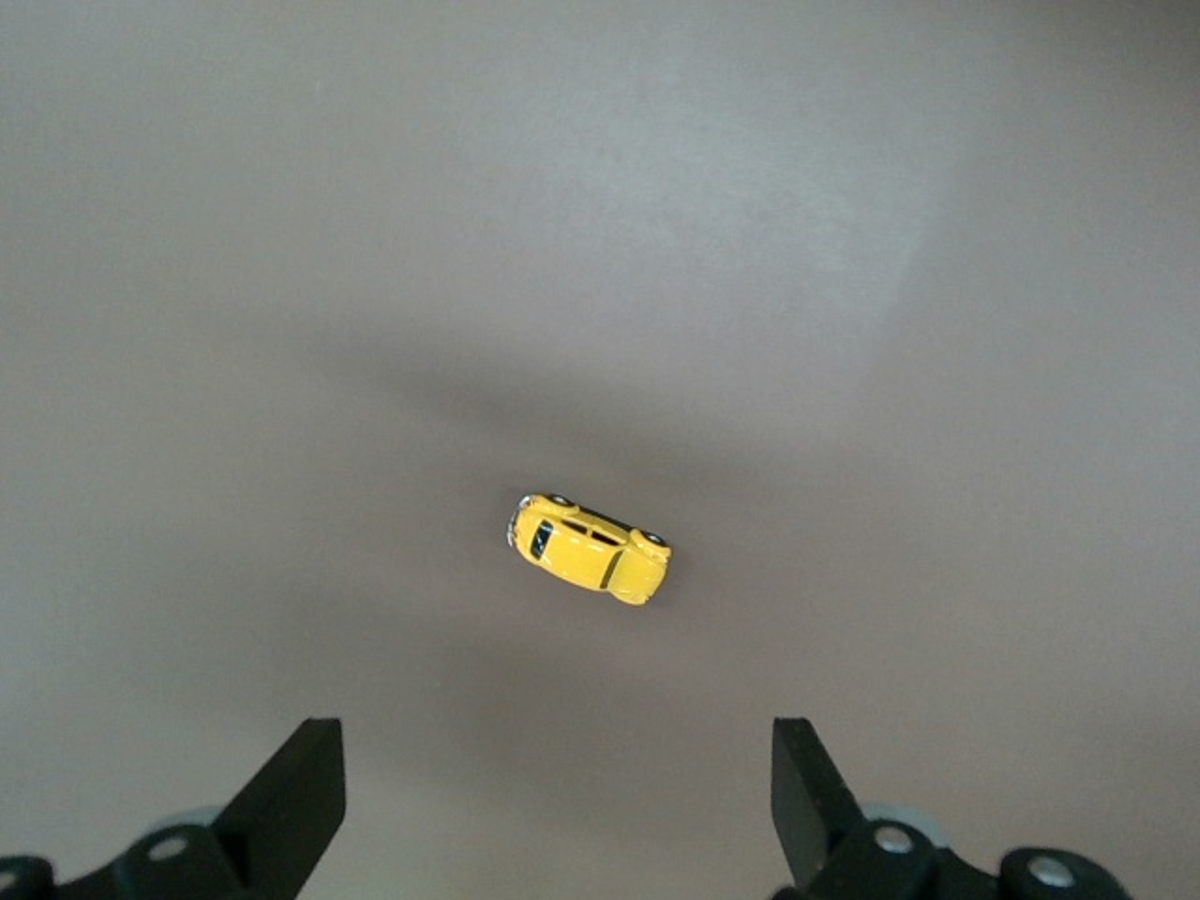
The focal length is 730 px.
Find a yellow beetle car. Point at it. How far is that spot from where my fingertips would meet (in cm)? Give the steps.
Where the fingertips would meet: pixel (560, 732), depth ≈ 16.4 cm
Yellow beetle car: pixel (593, 552), depth ≈ 46.7 cm
Forward = object depth − fingertip depth = 46.7 − 16.4 = 30.3 cm
Right of the fingertips ≈ 0.2 cm
Down from the fingertips ≈ -0.2 cm
Straight-line distance = √(forward² + right² + down²) = √(30.3² + 0.2² + (-0.2)²) = 30.3 cm
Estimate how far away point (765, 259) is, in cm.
45.4
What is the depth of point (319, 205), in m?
0.458
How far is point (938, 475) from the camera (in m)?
0.481
